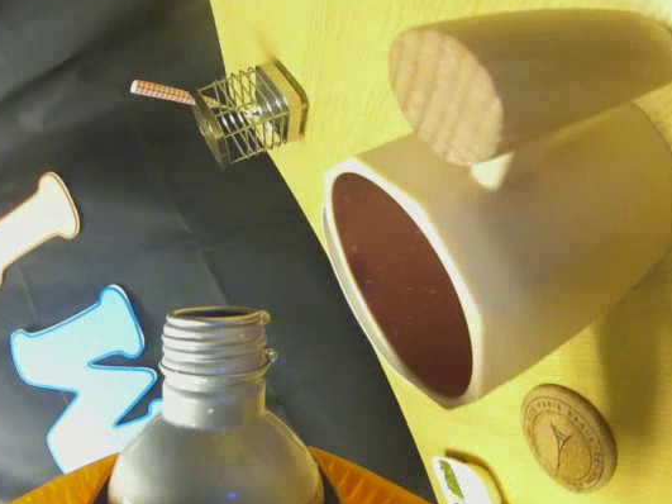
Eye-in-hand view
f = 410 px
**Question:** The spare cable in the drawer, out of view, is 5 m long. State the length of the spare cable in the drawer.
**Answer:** The spare cable is 5 m long.

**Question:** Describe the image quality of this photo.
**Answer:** The photo is somewhat soft and grainy, with washed-out bright areas and a yellowish cast on the right.

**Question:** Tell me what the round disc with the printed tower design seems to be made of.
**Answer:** It seems to be made of cork.

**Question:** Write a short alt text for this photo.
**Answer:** A tilted view of a pale mug with a thick handle, a metallic bottle neck, a small wire basket and other small items against yellow and black surfaces.

**Question:** quick q: the spot at pixel 60,232 farther from cam than the cup located at 495,248?
**Answer:** Yes.

